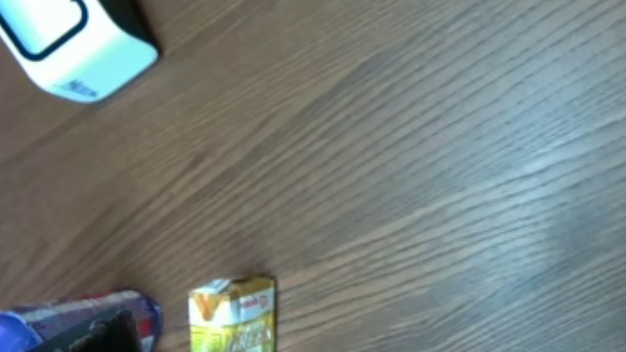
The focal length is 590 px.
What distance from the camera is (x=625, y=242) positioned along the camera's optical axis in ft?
1.188

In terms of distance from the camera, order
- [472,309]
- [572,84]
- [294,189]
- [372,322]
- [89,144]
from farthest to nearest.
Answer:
[89,144]
[294,189]
[372,322]
[472,309]
[572,84]

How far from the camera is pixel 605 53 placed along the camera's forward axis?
0.368 meters

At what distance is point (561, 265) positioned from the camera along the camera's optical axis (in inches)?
14.98

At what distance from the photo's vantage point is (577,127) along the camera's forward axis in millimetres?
376

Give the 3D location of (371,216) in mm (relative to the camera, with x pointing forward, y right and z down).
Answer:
(443, 44, 30)

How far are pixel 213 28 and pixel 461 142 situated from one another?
0.236m

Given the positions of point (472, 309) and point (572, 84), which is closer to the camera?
point (572, 84)

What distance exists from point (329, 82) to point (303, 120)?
0.036 metres

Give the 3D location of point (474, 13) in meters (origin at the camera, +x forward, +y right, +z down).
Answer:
(0.409, 0.117, -0.118)

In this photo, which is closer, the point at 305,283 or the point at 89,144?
the point at 305,283

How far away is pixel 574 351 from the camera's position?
0.376 metres

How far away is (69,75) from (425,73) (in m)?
0.289

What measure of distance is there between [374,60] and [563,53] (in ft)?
0.459

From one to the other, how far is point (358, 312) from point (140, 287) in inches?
7.79

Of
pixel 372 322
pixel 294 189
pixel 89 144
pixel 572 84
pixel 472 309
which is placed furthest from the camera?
pixel 89 144

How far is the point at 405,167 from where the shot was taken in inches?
16.98

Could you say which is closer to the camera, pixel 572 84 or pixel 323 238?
pixel 572 84

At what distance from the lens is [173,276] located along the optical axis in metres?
0.520

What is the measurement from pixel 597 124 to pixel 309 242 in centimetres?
23.0

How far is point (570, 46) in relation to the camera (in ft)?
1.240

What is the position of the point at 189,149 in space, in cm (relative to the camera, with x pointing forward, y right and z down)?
(51.6, -10.1, -2.3)

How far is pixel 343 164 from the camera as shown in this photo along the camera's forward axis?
0.454 meters
